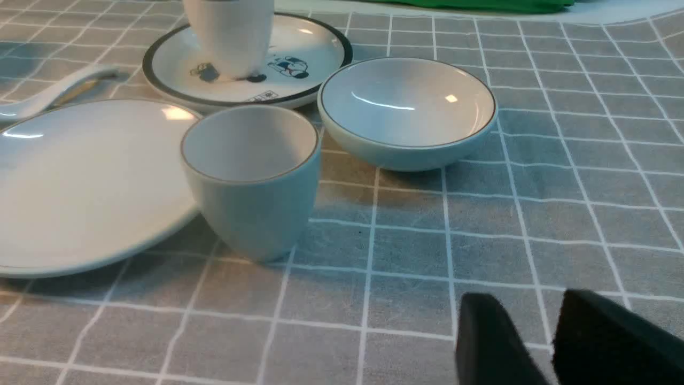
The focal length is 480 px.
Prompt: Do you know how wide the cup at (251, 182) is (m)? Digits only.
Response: 0.066

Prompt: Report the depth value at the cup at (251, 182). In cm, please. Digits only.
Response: 22.9

